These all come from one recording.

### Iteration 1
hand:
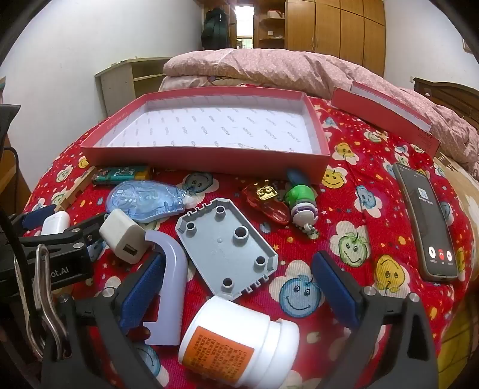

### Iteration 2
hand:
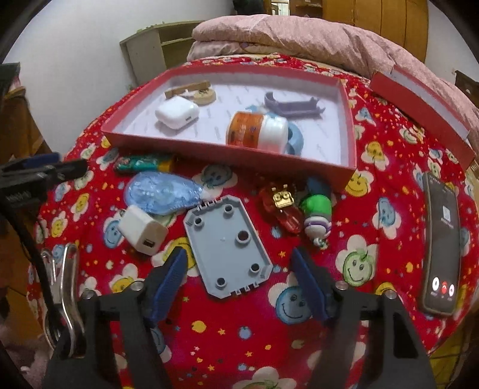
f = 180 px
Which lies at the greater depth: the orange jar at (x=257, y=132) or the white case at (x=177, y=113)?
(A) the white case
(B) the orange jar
A
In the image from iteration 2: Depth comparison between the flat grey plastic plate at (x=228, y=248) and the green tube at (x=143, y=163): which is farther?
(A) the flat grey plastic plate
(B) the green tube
B
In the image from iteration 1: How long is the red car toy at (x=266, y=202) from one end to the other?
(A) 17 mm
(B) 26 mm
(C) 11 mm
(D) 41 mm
D
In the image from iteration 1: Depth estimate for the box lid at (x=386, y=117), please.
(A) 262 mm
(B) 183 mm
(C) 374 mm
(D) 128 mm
A
